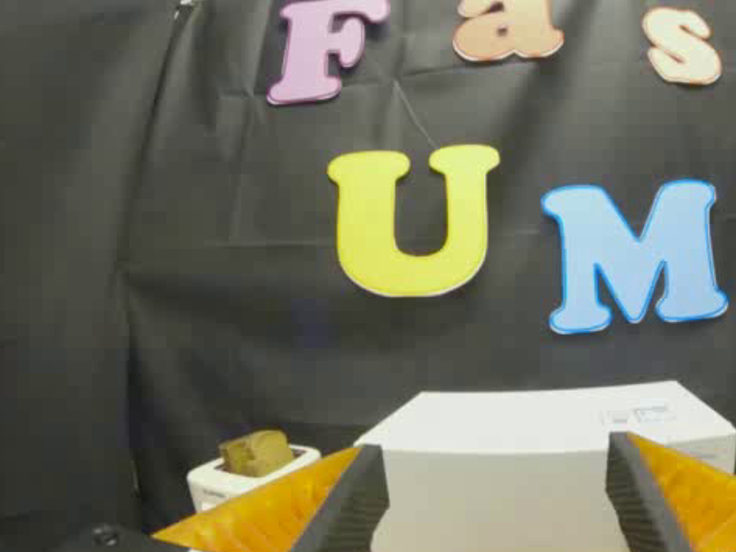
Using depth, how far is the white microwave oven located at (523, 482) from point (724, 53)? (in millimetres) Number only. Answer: 1158
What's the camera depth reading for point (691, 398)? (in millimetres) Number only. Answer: 558
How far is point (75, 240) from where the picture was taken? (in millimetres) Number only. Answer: 911
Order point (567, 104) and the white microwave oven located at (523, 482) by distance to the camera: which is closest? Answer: white microwave oven located at (523, 482)
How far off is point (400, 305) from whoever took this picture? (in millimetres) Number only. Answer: 953
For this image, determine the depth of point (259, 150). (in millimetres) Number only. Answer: 1069
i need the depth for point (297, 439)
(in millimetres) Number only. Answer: 966
